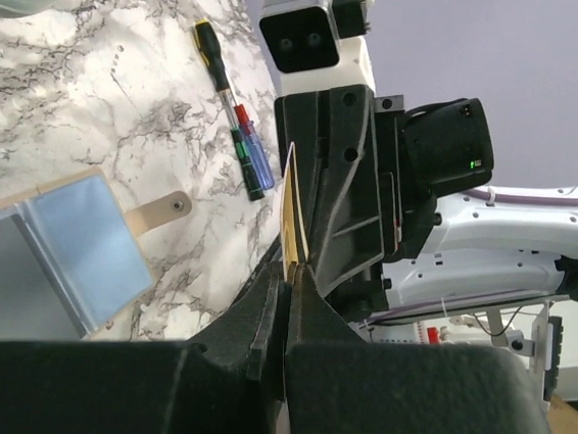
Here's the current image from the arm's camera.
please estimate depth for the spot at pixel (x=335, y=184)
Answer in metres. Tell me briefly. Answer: That's 0.206 m.
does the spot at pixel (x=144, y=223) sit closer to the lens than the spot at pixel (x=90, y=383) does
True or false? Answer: False
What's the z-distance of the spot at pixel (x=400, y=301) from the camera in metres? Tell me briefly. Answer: Estimated at 0.470 m.
